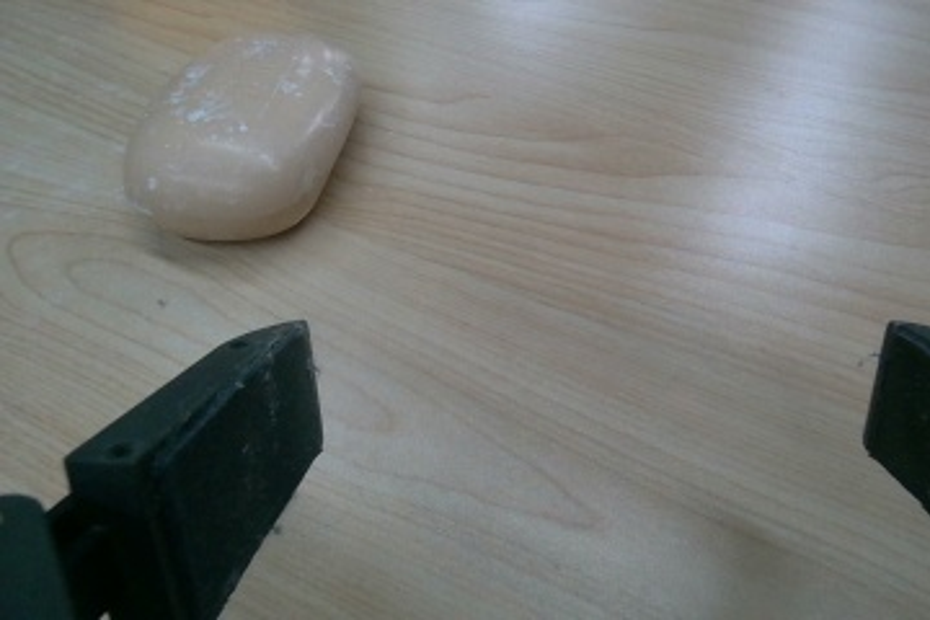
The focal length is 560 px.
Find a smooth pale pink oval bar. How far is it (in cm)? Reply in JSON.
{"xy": [238, 140], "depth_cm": 14.6}
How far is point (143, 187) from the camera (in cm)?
14.2
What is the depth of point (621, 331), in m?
0.144
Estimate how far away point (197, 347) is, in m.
0.135
